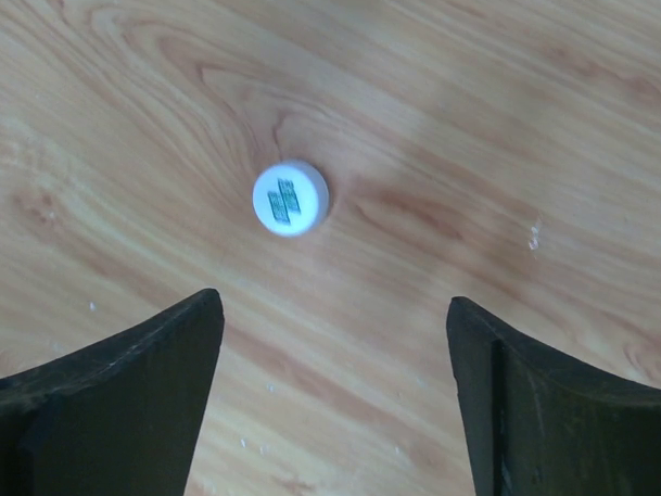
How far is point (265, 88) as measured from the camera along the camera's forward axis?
19.1cm

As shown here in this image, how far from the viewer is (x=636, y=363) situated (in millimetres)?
181

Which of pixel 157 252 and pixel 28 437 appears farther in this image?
pixel 157 252

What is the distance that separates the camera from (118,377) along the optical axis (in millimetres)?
86

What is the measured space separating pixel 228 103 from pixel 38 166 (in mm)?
109

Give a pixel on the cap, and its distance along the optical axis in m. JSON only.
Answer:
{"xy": [290, 198], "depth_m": 0.189}

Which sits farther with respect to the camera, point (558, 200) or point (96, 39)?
point (96, 39)

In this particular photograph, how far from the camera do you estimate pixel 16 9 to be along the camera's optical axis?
212 millimetres

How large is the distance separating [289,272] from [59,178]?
0.124 meters

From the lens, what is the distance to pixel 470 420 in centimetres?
11.8

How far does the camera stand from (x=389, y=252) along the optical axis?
19.6 centimetres

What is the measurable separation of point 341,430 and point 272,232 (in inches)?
4.07

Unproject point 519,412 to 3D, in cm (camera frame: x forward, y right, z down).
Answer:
(8.4, 3.5, 3.1)

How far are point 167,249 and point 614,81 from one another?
19.9cm

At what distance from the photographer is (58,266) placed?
24.8 centimetres

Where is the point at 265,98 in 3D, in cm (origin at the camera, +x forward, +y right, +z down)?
(19.2, -2.6, -6.2)

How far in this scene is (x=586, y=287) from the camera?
178 millimetres

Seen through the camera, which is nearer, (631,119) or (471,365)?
(471,365)
